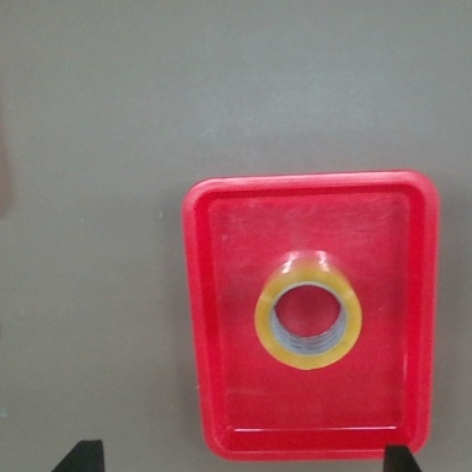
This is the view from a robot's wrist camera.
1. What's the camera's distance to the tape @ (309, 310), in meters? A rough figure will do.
0.55 m
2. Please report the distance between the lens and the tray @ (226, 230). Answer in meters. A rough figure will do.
0.53 m
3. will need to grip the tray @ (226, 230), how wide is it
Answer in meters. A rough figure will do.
0.27 m
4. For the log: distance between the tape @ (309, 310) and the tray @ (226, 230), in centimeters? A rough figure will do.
13 cm
